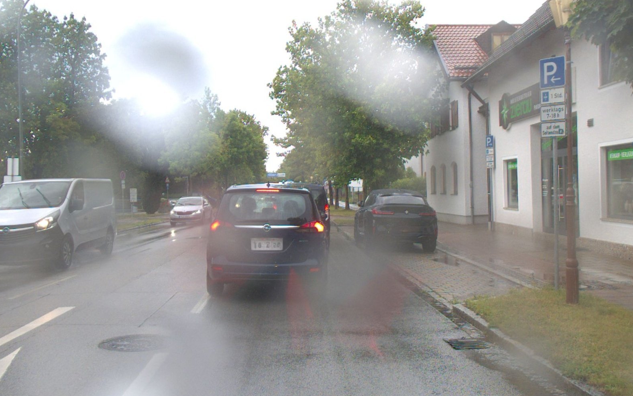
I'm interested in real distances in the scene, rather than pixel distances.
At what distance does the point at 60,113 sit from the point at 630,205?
29.5 metres

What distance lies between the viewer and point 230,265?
352 inches

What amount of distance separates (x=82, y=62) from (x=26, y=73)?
2865 millimetres

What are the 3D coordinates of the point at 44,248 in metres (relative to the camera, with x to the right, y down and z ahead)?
(-5.77, 1.02, 13.61)

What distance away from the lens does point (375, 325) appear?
768cm

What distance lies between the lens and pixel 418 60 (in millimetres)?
30897

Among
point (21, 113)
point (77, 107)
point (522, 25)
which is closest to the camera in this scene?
point (522, 25)

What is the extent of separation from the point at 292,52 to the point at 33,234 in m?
22.8

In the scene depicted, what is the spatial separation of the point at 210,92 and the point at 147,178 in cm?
895

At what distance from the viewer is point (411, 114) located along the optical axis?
28451 millimetres

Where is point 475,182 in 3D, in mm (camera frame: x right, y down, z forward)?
(7011, -627, 28737)

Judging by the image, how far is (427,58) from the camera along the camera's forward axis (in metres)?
30.6

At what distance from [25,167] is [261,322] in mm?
24554

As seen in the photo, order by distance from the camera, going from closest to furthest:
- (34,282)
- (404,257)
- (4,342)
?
(4,342) < (34,282) < (404,257)

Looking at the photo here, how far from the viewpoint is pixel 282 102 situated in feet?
104

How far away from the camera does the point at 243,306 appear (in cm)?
883

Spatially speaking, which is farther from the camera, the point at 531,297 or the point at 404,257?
the point at 404,257

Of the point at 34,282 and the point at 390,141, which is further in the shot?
the point at 390,141

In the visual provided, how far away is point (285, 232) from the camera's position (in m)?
8.95

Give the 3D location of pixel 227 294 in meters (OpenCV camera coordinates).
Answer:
(-1.25, 1.30, 9.13)

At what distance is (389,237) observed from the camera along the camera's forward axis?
1713 cm

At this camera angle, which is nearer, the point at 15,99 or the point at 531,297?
the point at 531,297

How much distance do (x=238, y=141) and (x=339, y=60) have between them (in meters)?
35.0
